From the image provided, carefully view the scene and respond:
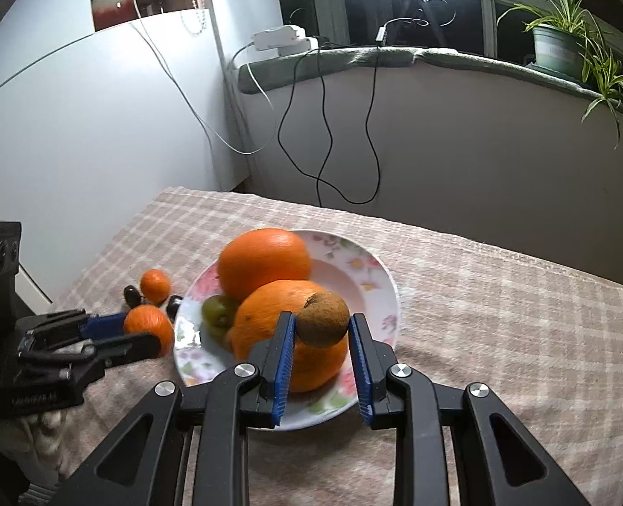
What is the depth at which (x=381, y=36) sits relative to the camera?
1.186ft

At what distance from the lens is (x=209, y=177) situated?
0.619m

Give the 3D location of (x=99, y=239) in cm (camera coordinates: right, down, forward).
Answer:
(-41.1, -2.7, 38.8)

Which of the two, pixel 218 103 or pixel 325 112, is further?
pixel 218 103

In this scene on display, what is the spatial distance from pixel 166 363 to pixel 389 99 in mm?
531

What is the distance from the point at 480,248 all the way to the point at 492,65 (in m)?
0.344

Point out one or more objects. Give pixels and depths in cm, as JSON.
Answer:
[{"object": "kiwi", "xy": [323, 320], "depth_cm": 11.2}, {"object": "plate", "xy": [375, 278], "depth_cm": 20.2}]

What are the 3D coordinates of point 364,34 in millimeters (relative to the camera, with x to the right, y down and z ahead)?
(242, -1040, 911)

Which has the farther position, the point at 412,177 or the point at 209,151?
the point at 209,151

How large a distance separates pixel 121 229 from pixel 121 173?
11.2cm

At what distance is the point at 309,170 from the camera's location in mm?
612

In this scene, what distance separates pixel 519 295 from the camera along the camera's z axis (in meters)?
0.190

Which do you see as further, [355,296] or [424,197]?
[424,197]

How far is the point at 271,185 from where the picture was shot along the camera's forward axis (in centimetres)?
71.5

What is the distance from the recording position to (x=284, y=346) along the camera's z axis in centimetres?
9.4

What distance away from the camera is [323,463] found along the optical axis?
0.129 meters

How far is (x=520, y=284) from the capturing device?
7.81 inches

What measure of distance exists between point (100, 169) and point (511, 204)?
82.0 cm
